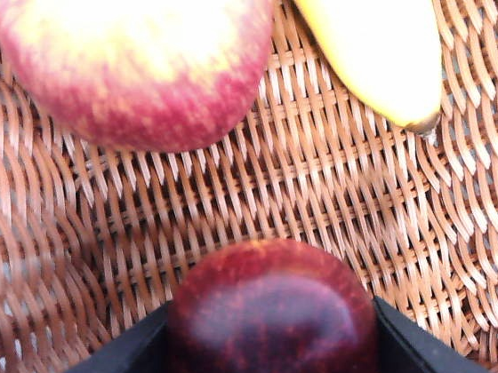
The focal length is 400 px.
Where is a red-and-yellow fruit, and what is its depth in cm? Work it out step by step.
Position in the image: (134, 61)
Edge pixels: (18, 76), (261, 76)
Size in pixels = 261 - 18 = 243 px
True size ~ 5.9 cm
Distance = focal length * true size / size in pixels = 400 * 5.9 / 243 = 9.7 cm
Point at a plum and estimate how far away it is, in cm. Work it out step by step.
Position in the image: (272, 338)
Edge pixels: (167, 332), (376, 332)
Size in pixels = 376 - 167 = 209 px
True size ~ 5.2 cm
Distance = focal length * true size / size in pixels = 400 * 5.2 / 209 = 10.0 cm
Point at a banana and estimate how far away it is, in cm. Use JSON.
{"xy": [380, 53], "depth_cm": 12.8}
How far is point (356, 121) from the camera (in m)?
0.161
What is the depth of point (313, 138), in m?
0.159
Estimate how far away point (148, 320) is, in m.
0.107
